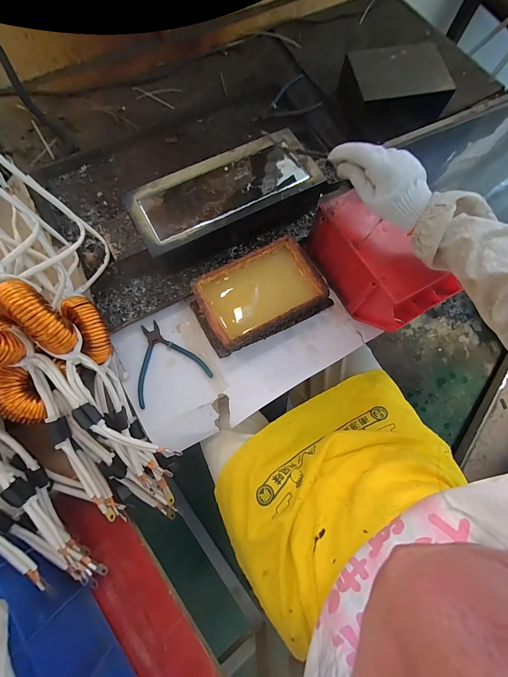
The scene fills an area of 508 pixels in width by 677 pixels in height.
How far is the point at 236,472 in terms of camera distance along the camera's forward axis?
1.607ft

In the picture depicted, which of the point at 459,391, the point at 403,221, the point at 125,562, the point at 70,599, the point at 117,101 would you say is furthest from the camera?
the point at 459,391

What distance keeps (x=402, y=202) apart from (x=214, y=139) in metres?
0.47

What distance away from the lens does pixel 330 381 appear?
2.135ft

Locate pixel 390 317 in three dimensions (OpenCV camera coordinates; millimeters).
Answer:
(211, -33, 456)

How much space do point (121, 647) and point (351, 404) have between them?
54.2 centimetres

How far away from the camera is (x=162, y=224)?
1.659 feet

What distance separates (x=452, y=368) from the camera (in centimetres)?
136.9

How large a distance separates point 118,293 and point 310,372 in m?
0.38

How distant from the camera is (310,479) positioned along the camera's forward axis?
46.5 centimetres

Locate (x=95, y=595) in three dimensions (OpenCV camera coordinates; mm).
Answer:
(-254, 411, 472)

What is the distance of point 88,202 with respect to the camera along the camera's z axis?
1.986ft

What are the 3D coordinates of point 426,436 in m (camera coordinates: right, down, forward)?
(0.304, 0.172, 0.519)

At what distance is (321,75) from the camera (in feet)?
2.51

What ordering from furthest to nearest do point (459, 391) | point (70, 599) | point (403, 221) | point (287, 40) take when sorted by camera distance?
point (459, 391), point (287, 40), point (70, 599), point (403, 221)

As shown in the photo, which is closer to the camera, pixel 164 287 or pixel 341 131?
pixel 164 287

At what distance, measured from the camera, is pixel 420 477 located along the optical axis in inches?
17.44

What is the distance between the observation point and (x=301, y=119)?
660 mm

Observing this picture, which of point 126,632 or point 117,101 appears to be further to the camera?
point 117,101

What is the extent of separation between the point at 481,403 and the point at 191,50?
1568mm

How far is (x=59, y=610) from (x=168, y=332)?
16.66 inches

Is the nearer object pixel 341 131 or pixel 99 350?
pixel 99 350

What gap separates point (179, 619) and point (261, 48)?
124.3cm
